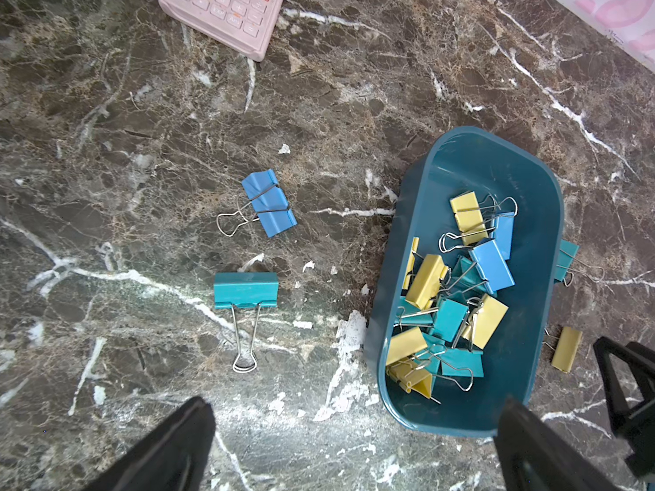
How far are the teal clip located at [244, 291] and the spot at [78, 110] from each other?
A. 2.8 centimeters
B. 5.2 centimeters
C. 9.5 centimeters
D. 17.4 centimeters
D.
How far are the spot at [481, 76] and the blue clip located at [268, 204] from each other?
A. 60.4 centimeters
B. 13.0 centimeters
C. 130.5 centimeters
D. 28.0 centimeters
D.
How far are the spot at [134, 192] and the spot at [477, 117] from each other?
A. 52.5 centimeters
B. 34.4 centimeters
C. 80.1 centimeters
B.
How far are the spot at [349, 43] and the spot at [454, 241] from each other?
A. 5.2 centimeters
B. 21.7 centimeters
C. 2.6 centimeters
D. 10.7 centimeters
B.
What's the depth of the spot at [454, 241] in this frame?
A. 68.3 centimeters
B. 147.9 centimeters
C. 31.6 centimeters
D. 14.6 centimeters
C.
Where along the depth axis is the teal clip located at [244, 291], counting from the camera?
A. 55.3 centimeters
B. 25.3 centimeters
B.
